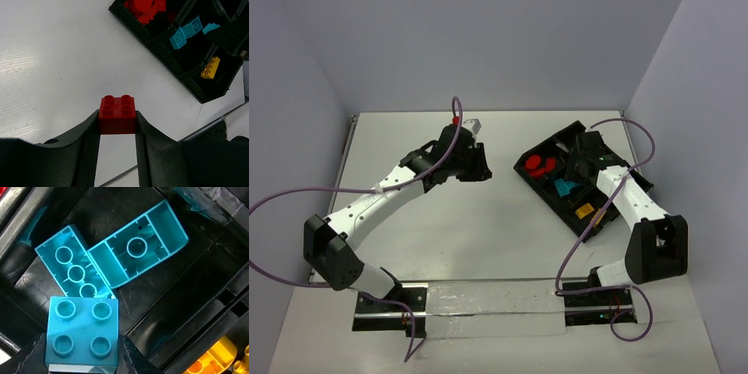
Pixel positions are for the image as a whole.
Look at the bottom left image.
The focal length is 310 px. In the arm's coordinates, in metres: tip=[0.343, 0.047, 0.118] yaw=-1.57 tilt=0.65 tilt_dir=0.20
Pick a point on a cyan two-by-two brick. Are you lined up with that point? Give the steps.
Cyan two-by-two brick: pixel (82, 333)
Going straight down, the gripper lands at: (82, 342)
Offset right in the picture ≈ 0.001 m
Offset up in the picture ≈ 0.007 m
Picture right, in the arm's axes = (cos(yaw), sin(yaw)) = (cos(-1.57), sin(-1.57)) = (0.001, -1.000)
Picture up, in the arm's axes = (-sin(yaw), cos(yaw)) = (1.000, 0.001)
Move = offset right × picture right + offset up × picture up = 0.001 × (0.001, -1.000) + 0.007 × (1.000, 0.001) = (0.007, -0.001) m
Target = tip + move = (0.343, 0.047) + (0.007, -0.001) = (0.350, 0.046) m
Length of the move = √(0.007² + (-0.001)²) = 0.007 m
Lined up (within 0.02 m)? 0.007 < 0.02, so yes
